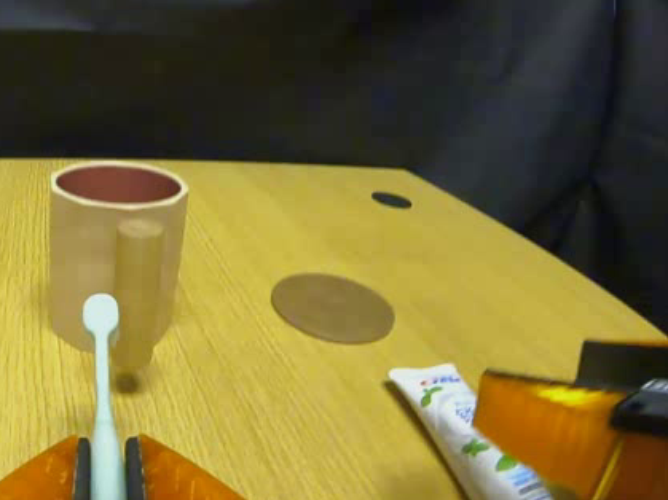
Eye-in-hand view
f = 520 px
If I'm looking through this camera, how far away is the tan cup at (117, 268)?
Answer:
About 200 mm
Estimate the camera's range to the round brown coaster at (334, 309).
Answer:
About 354 mm
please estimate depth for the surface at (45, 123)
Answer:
About 514 mm
